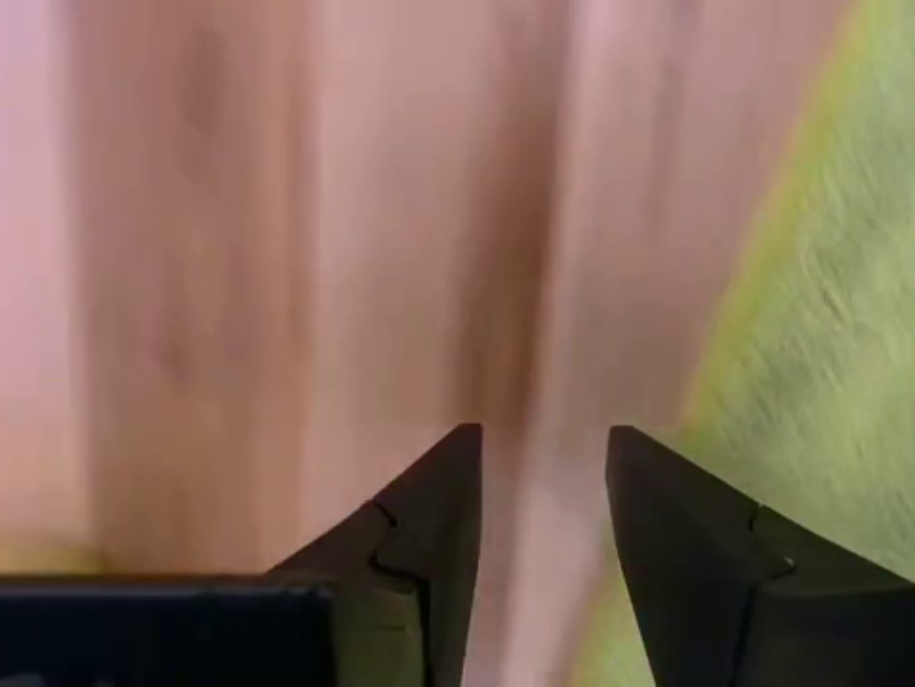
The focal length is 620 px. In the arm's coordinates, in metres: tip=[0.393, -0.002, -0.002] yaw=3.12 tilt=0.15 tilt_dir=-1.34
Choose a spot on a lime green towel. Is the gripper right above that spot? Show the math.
Lime green towel: at (900, 407)
Spot straight below the gripper: (555, 440)
Offset right in the picture ~ 0.066 m
Offset up in the picture ~ 0.006 m
Picture right, in the arm's axes = (cos(yaw), sin(yaw)) = (cos(3.12), sin(3.12)) = (-1.000, 0.022)
Picture up, in the arm's axes = (-sin(yaw), cos(yaw)) = (-0.022, -1.000)
Move = offset right * picture right + offset up * picture up = 0.066 * (-1.000, 0.022) + 0.006 * (-0.022, -1.000) = (-0.066, -0.005) m
Target = tip + move = (0.393, -0.002) + (-0.066, -0.005) = (0.327, -0.007) m
Distance to move = sqrt((-0.066)**2 + (-0.005)**2) = 0.066 m
Lined up (within 0.02 m)? 0.066 >= 0.02, so no
